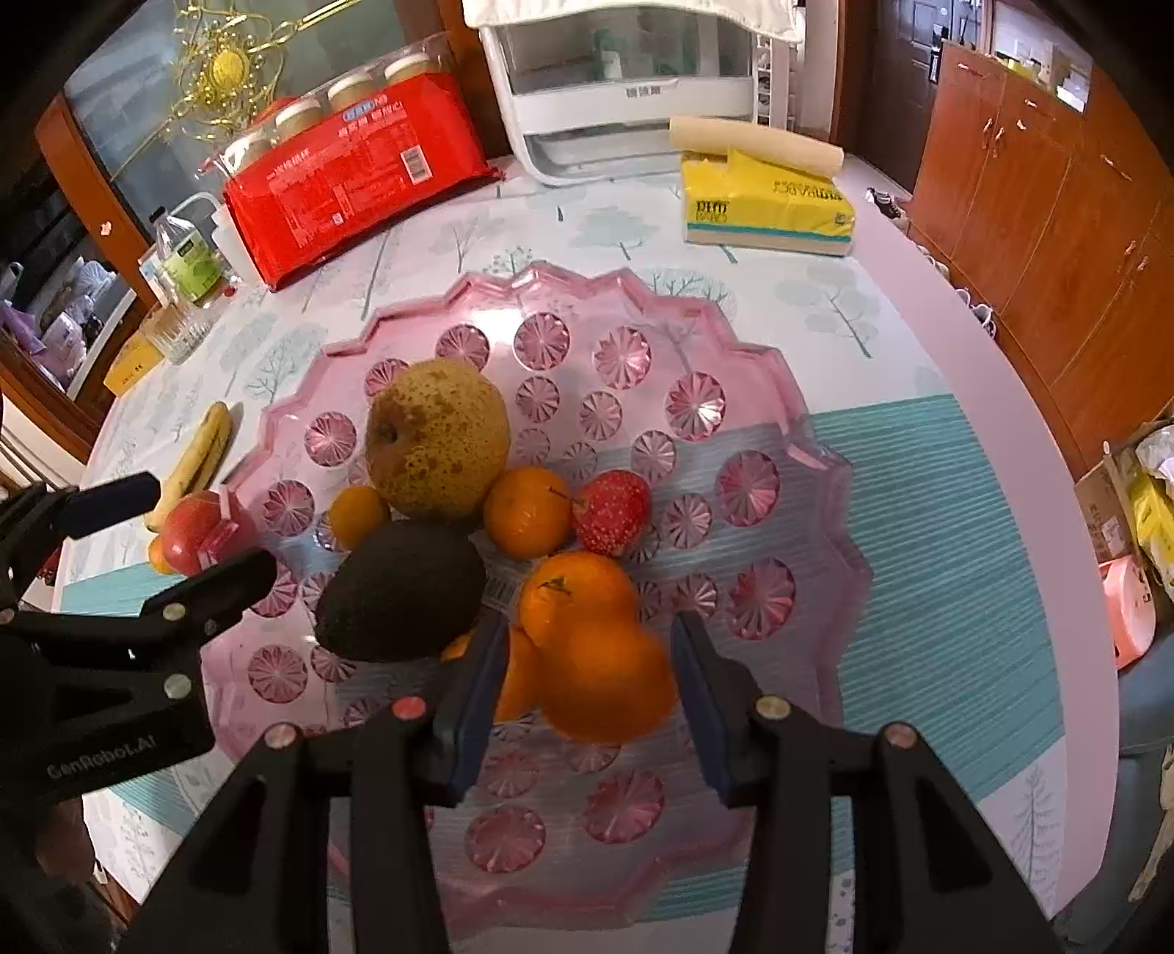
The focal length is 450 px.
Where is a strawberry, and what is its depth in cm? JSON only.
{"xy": [610, 511], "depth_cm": 17.3}
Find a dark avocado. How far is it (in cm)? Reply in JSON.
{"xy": [400, 591], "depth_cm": 15.3}
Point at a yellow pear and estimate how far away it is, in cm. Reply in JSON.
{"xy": [436, 436], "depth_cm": 16.7}
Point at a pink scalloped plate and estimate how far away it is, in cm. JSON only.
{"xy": [761, 394], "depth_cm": 16.0}
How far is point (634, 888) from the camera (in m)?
0.089
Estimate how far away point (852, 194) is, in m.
0.332
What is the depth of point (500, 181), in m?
0.408
